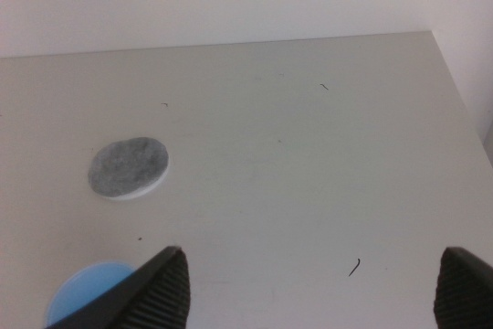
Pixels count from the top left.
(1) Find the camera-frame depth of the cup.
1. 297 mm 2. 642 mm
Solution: 1. 297 mm
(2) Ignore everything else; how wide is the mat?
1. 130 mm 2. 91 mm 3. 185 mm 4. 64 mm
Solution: 2. 91 mm
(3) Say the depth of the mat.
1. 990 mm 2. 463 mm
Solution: 2. 463 mm
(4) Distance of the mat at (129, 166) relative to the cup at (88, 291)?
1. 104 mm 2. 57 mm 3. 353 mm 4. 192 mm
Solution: 4. 192 mm
